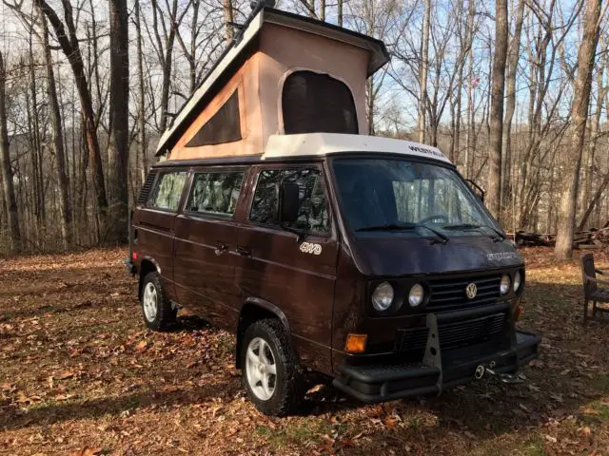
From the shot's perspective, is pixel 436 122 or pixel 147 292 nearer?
pixel 147 292

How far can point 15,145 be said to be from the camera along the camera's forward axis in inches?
1364

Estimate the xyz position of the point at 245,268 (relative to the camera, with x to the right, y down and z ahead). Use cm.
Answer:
(-54, 37, 438)

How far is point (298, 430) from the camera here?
3902 millimetres

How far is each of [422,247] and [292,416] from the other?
1.82m

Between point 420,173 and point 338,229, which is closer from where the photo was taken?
point 338,229

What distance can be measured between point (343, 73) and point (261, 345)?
3681mm

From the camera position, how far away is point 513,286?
13.5 ft

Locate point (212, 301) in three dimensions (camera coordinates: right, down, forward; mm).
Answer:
(-944, 758, 4977)

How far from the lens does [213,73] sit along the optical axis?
19.8 ft

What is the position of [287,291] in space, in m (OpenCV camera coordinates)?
(-0.13, 0.50, 3.86)

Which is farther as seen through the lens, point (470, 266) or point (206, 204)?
point (206, 204)

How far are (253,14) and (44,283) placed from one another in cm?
711

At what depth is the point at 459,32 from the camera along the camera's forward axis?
1225 inches

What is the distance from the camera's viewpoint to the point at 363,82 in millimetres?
6461

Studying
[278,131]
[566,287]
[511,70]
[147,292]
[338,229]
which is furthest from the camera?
[511,70]

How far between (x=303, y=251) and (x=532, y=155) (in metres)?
21.1

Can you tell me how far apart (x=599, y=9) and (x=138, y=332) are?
40.9 ft

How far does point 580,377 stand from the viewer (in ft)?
17.1

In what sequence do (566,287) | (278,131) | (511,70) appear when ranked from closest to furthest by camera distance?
1. (278,131)
2. (566,287)
3. (511,70)

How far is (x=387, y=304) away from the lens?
3367mm

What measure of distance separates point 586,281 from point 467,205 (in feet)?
12.0

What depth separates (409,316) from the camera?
344cm
